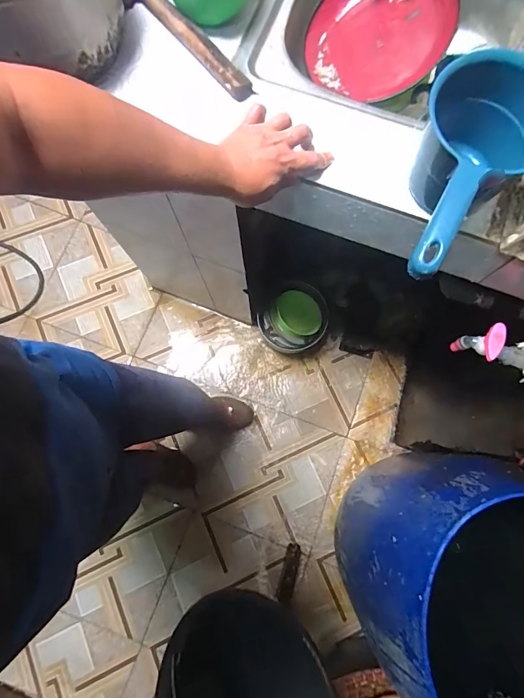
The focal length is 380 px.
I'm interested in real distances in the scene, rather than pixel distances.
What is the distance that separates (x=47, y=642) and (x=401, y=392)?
4.430 feet

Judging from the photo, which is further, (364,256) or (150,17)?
(364,256)

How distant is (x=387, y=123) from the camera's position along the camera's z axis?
20.11 inches

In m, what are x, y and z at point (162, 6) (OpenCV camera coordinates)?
(-0.136, -0.473, 0.518)

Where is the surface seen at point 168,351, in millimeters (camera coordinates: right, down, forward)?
(-340, 9, 1380)

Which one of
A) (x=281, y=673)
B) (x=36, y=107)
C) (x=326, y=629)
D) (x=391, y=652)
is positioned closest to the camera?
(x=36, y=107)

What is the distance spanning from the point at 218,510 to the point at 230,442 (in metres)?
0.222

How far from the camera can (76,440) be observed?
14.06 inches

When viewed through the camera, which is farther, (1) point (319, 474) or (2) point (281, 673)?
(1) point (319, 474)

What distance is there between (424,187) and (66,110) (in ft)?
1.272

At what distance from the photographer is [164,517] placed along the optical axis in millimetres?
1237

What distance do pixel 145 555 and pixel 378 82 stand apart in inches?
53.76

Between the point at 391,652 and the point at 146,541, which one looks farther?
the point at 146,541

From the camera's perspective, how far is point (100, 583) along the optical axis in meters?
1.185

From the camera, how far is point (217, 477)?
1271 mm

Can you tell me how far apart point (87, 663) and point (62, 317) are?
1.092 metres

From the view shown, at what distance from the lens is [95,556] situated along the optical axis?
3.966 feet

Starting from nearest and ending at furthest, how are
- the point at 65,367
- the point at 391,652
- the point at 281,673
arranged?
1. the point at 65,367
2. the point at 391,652
3. the point at 281,673

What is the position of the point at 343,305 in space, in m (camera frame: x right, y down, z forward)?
(0.296, -0.157, 1.351)

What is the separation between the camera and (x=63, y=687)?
111.9 centimetres

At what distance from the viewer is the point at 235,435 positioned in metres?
1.304

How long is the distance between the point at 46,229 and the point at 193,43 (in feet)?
3.724

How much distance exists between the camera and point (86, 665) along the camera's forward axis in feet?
3.730
